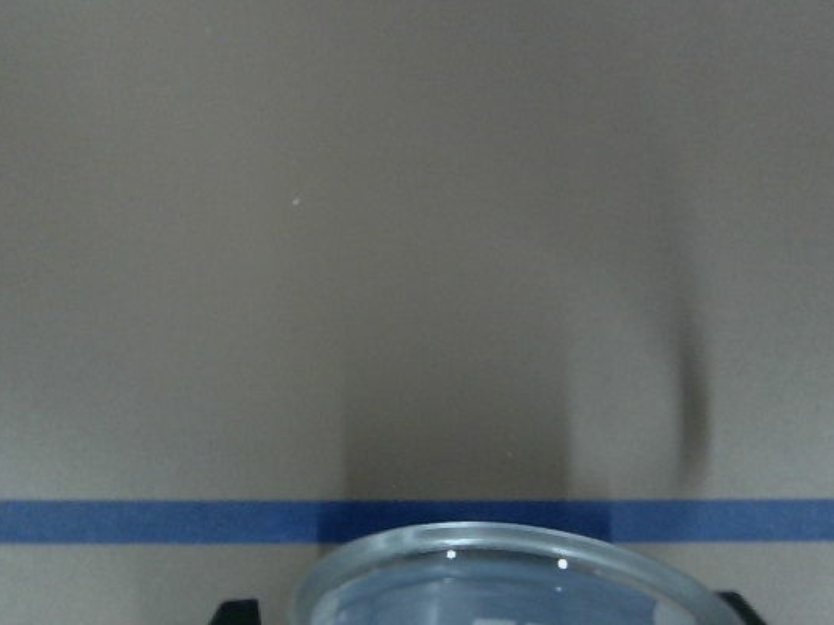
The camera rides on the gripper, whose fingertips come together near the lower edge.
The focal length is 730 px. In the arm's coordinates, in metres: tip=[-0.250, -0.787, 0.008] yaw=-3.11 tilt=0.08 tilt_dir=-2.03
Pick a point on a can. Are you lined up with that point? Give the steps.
Can: at (451, 622)
Going straight down, the gripper lands at: (475, 613)
Error right in the picture ≈ -0.006 m
Error up in the picture ≈ -0.001 m
Picture right, in the arm's axes = (cos(yaw), sin(yaw)) = (cos(-3.11), sin(-3.11)) = (-1.000, -0.032)
Picture up, in the arm's axes = (-sin(yaw), cos(yaw)) = (0.032, -1.000)
Move = error right × picture right + error up × picture up = -0.006 × (-1.000, -0.032) + (-0.001) × (0.032, -1.000) = (0.006, 0.001) m
Target = tip + move = (-0.250, -0.787) + (0.006, 0.001) = (-0.244, -0.786) m
Length of the move = √(0.006² + 0.001²) = 0.006 m
Lined up (within 0.02 m)? 0.006 < 0.02, so yes
